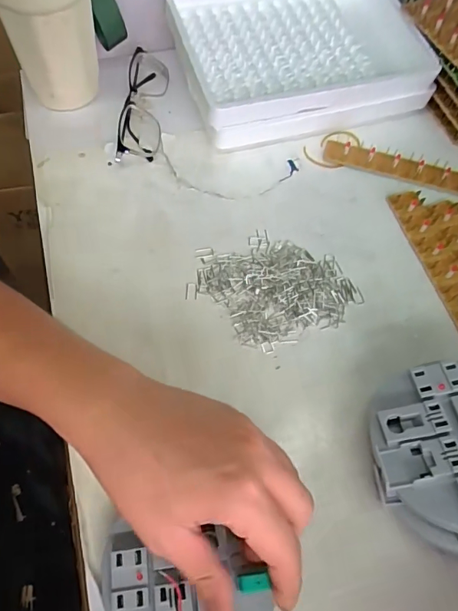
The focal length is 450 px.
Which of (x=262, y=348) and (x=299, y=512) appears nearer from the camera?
(x=299, y=512)

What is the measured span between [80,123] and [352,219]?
0.28 meters

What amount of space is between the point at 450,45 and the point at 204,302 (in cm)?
35.2

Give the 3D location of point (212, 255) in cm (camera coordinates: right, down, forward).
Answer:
(-1.5, -4.4, 38.5)

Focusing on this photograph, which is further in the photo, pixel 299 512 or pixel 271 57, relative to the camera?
pixel 271 57

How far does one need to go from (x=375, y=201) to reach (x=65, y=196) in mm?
285

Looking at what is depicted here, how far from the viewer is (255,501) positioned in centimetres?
21.6

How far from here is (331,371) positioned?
0.35 m

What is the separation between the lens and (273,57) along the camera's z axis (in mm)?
436

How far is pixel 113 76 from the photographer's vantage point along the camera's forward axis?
462mm

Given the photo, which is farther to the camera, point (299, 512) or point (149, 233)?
point (149, 233)

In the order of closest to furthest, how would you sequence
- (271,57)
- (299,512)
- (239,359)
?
(299,512) → (239,359) → (271,57)

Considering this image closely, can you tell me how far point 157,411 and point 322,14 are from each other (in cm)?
45.4

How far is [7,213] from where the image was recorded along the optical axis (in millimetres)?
780

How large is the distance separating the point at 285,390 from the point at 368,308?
102 millimetres

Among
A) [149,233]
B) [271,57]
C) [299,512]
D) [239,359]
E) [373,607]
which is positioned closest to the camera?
[299,512]

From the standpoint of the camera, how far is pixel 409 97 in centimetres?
44.7

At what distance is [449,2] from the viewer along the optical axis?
45.2 cm

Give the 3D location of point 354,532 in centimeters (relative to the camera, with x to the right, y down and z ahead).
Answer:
(8.1, 14.7, 30.1)

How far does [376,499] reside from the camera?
307 millimetres

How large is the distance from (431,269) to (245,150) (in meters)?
0.20

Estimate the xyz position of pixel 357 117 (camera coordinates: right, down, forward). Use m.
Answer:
(0.128, -0.190, 0.449)

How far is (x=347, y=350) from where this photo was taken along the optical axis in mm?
358
